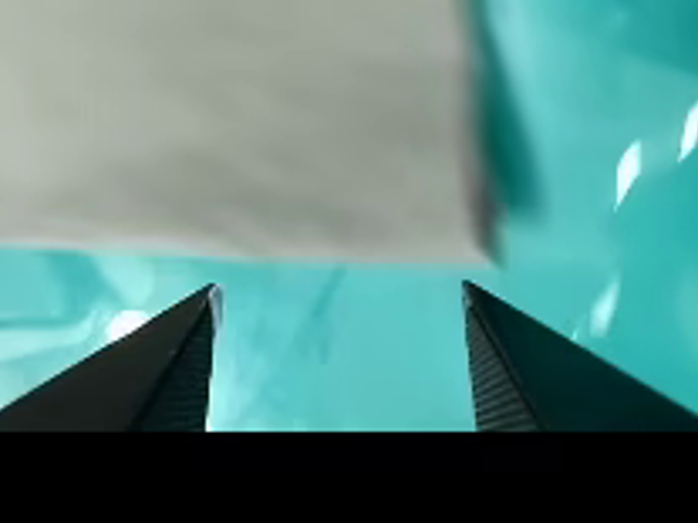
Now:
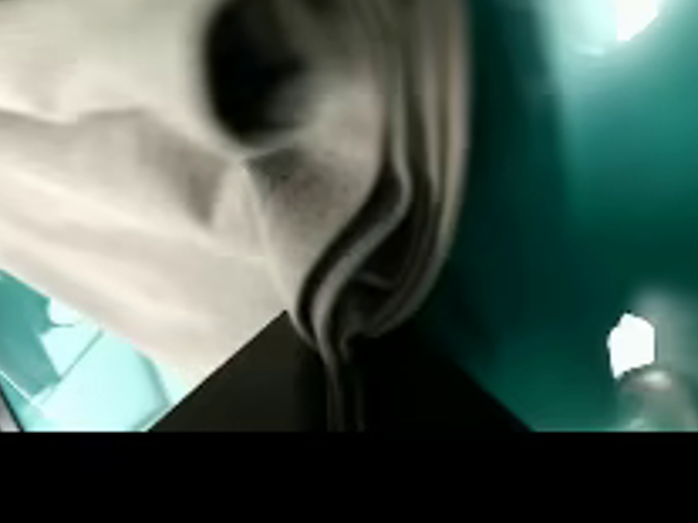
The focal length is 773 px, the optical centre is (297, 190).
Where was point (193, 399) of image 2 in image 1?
on the gripper
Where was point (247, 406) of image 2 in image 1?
on the gripper
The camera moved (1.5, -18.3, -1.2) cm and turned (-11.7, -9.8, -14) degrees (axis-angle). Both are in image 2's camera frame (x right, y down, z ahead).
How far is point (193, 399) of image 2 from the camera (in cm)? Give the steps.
In image 1: it moves with the camera, so can't triangulate
Estimated depth ≈ 11.3 cm
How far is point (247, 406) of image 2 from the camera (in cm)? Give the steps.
In image 1: it moves with the camera, so can't triangulate
Estimated depth ≈ 11.1 cm
